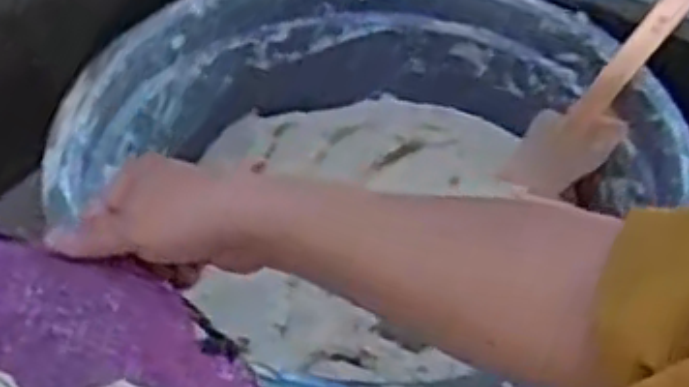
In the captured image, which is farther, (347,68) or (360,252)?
(347,68)

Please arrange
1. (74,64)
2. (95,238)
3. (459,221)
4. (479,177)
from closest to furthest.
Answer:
(459,221) → (95,238) → (479,177) → (74,64)

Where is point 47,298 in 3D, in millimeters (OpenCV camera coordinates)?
(-150, 53, 565)

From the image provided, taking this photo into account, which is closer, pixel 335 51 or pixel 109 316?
pixel 109 316

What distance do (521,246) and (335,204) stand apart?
0.095 metres

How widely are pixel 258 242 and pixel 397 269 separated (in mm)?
74

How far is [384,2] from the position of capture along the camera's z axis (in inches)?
34.04

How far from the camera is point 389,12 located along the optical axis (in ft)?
2.848

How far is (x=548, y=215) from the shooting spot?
492 millimetres

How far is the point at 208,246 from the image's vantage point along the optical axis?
55.7 centimetres

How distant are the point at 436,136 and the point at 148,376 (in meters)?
0.390

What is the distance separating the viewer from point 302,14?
87.5 cm

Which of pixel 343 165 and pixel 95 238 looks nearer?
pixel 95 238

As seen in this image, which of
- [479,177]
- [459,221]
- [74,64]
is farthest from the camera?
[74,64]

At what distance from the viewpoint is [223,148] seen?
0.890 metres

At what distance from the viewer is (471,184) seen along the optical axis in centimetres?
83.8

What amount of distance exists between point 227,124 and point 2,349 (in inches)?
14.57

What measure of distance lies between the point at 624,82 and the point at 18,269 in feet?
1.361

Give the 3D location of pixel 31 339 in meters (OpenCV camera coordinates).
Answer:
(-0.153, 0.072, 0.550)

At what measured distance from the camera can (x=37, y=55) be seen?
0.916 metres

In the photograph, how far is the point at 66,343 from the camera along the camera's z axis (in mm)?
547

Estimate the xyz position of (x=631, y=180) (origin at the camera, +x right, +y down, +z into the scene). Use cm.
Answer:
(20.4, -0.9, 77.4)

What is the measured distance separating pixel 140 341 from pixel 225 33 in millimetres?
370
